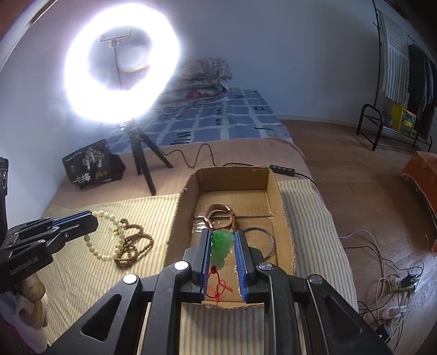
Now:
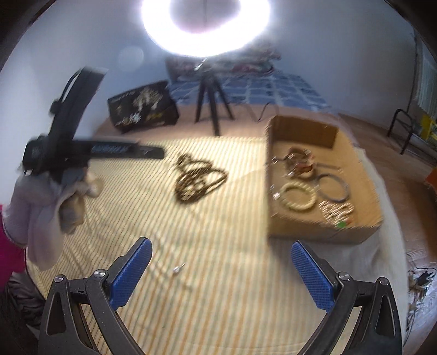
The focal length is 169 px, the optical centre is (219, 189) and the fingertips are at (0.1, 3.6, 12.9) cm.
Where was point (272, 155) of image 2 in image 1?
[196, 213]
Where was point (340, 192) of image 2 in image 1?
[267, 245]
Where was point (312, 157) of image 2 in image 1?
[232, 214]
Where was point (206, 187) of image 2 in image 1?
[137, 254]
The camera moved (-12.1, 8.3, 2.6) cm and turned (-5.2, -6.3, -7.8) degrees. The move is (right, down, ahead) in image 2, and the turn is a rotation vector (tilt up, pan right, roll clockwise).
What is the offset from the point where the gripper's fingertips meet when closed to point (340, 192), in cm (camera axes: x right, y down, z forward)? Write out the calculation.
Same point in image 1: (267, 245)
Lens distortion: too large to triangulate
Estimated depth ≈ 24.4 cm
Right of the camera ≈ 21.4 cm
Down from the camera ≈ 0.6 cm
From the fingertips = (right, down, depth) - fingertips = (21.4, 0.6, 24.4) - (0.1, 3.6, 12.9) = (21.3, -3.0, 11.5) cm
Would closing now pinch that exact spot? no
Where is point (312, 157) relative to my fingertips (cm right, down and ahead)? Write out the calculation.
Same point in image 1: (232, 214)
Lens distortion: too large to triangulate
Estimated depth ≈ 27.7 cm
Right of the camera ≈ 17.3 cm
Down from the camera ≈ -5.9 cm
From the fingertips = (right, down, depth) - fingertips = (17.3, -5.9, 27.7) - (0.1, 3.6, 12.9) = (17.2, -9.5, 14.8) cm
Would closing now pinch that exact spot? no
